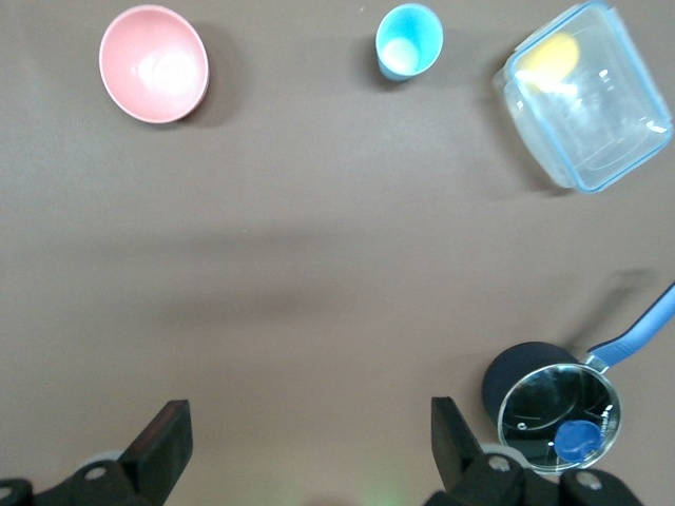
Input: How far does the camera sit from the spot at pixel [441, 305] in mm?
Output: roughly 619mm
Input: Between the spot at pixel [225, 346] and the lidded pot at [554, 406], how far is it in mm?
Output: roughly 511mm
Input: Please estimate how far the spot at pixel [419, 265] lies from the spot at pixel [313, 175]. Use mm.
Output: roughly 203mm
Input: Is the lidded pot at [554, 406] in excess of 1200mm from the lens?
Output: nope
